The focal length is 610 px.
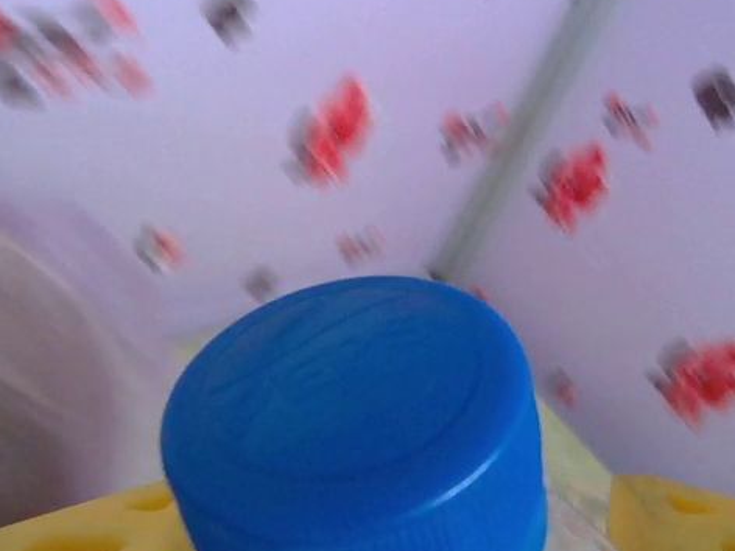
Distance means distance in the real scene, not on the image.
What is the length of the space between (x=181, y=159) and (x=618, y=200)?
494 mm

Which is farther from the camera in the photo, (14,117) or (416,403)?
(14,117)

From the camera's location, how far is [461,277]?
36.11 inches

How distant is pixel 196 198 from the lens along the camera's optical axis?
57.4cm

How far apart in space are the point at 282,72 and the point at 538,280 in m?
0.454

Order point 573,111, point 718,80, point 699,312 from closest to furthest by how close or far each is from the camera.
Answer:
point 718,80
point 699,312
point 573,111

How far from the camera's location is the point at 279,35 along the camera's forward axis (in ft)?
1.671

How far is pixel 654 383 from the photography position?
2.339 ft

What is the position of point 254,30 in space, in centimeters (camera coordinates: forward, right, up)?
(49.5, -9.0, 19.6)

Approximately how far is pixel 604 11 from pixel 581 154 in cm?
16.5

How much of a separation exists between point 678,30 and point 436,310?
0.698 m

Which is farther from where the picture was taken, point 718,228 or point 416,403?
point 718,228

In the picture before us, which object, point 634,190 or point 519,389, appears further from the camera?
point 634,190

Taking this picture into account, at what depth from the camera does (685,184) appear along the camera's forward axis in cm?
65.2

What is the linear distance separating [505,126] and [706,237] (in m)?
0.282

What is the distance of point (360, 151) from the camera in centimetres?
65.9

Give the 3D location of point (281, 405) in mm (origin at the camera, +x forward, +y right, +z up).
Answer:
(68, -9, -14)

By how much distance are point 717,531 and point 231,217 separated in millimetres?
580

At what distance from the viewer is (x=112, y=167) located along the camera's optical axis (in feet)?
1.648

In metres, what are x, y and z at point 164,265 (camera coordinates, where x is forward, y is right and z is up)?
(0.605, -0.195, 0.010)

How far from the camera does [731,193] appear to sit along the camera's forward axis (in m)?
0.618

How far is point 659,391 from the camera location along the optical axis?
2.333 feet

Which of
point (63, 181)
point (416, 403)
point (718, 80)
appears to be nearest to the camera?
point (416, 403)
